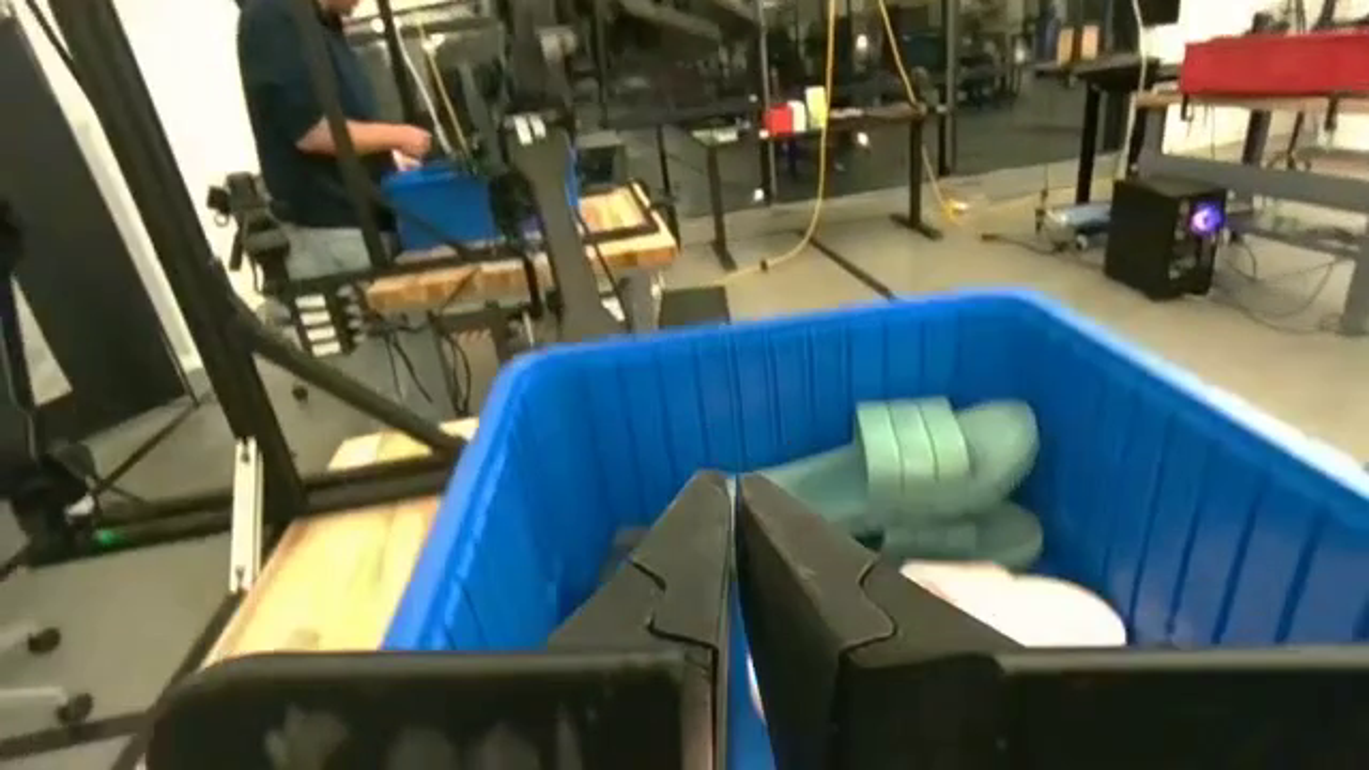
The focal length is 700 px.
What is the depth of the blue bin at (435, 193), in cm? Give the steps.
Physical size ≈ 21.5 cm
Opposite edges: (431, 164), (447, 242)
Size in pixels = √((447 - 431)² + (242 - 164)²) = 80 px
Depth = focal length × physical size / size in pixels = 700 × 21.5 / 80 = 188.1 cm
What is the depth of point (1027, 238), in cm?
414.4
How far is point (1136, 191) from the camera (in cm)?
314.4
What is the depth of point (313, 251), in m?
1.855
